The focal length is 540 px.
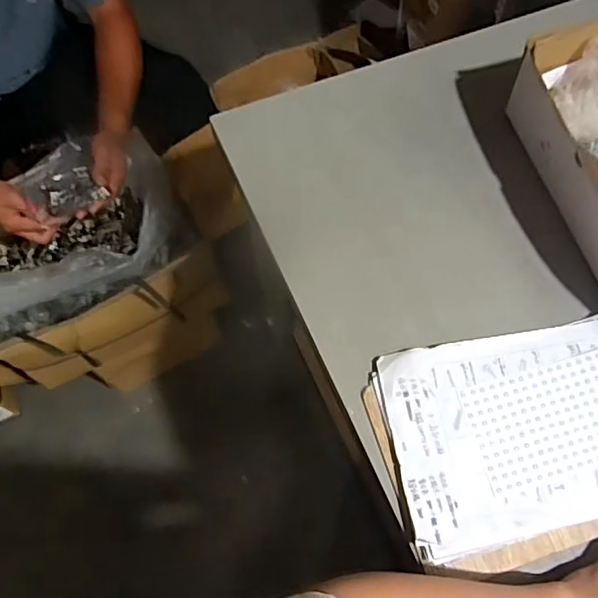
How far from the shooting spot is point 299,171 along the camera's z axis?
706 mm

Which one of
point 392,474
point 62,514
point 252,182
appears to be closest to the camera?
point 392,474

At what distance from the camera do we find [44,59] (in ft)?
4.033

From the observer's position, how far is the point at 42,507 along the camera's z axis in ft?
4.588

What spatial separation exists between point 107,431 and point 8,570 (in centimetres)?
41.4

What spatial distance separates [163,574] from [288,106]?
125.3 cm

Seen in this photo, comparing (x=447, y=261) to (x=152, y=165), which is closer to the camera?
(x=447, y=261)

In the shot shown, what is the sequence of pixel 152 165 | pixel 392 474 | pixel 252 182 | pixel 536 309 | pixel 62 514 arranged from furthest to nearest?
1. pixel 62 514
2. pixel 152 165
3. pixel 252 182
4. pixel 536 309
5. pixel 392 474

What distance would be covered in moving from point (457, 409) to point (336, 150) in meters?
0.358

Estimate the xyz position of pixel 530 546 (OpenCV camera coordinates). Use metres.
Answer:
(0.239, 0.255, 0.506)

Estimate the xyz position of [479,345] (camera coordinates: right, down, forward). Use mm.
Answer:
(207, 55, 599)

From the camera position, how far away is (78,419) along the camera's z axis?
4.657 feet

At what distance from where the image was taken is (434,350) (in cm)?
59.4

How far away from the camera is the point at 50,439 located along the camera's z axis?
4.628 feet

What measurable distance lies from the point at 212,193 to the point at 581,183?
0.692 meters

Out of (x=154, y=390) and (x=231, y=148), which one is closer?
(x=231, y=148)

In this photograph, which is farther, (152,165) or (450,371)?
(152,165)

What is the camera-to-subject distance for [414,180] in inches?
28.07

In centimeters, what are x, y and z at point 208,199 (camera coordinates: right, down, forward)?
(-16.6, -18.0, 110.1)

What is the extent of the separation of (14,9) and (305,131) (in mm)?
722

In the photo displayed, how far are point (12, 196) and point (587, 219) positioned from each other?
90.6 cm

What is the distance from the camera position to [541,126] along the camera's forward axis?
655 mm

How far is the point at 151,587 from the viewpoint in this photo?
1.402 meters
